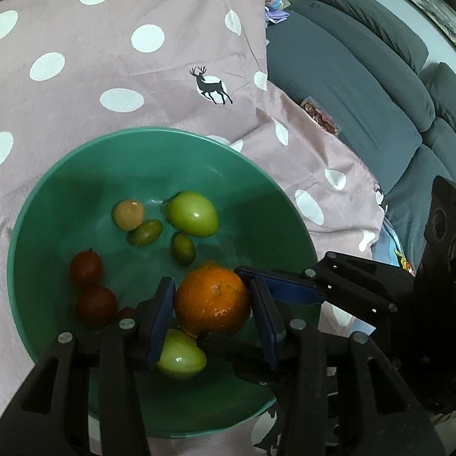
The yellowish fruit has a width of 2.9 cm.
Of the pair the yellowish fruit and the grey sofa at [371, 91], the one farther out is the grey sofa.
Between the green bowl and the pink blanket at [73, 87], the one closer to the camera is the green bowl.
